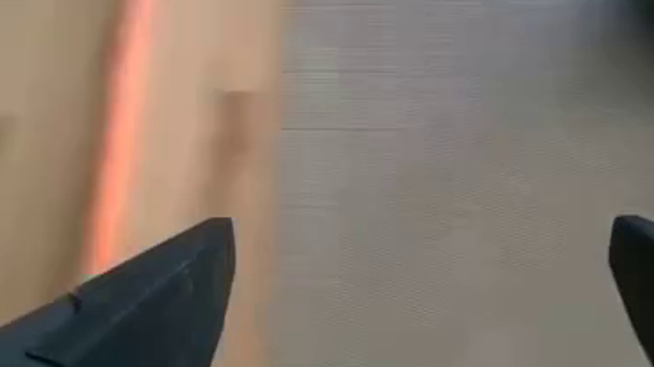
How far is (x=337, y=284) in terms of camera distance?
0.697 ft

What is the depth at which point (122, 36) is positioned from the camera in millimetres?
255

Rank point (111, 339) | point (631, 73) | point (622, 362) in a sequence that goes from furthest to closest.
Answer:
point (631, 73) → point (622, 362) → point (111, 339)

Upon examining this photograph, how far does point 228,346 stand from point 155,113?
98 millimetres

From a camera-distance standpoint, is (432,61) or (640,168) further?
(432,61)

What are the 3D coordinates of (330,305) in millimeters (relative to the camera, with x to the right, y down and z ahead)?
(2, 43, 211)

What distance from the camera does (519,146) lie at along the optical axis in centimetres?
21.3

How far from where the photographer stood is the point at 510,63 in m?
0.222

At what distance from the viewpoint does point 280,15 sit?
9.64 inches

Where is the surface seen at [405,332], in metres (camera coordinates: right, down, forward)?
(0.028, 0.052, 0.204)

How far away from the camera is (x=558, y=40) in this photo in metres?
0.221

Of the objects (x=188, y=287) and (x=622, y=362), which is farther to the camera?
(x=622, y=362)

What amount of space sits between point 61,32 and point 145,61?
0.044 m

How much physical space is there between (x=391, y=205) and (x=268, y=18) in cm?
9.7

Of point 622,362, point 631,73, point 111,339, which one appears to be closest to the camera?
point 111,339

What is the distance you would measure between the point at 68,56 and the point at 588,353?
9.41 inches

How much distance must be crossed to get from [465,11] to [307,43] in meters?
0.067

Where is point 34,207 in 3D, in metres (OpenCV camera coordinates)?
(-0.115, 0.009, 0.240)

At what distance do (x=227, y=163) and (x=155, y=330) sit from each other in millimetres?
156

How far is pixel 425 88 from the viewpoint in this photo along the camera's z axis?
0.741ft

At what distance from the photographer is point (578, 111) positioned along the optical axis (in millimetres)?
213

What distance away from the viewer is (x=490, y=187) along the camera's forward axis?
0.211 meters

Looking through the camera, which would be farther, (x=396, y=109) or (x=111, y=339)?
(x=396, y=109)
